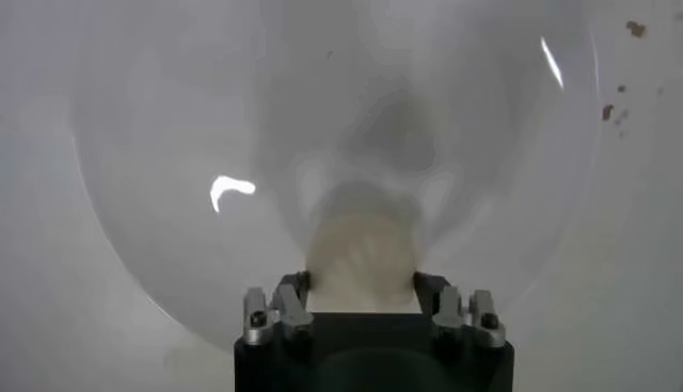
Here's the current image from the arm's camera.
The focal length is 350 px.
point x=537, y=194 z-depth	10 inches
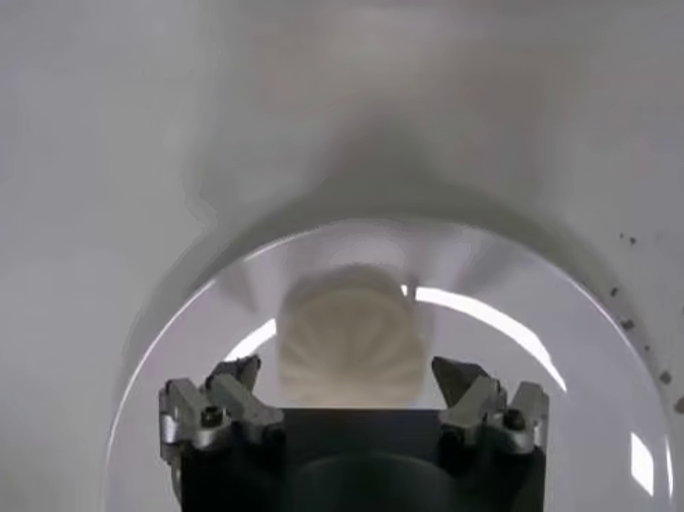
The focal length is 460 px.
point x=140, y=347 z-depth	11 inches
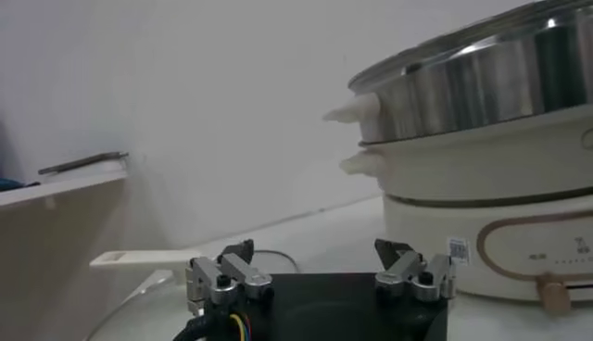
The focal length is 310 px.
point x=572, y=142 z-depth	8 inches
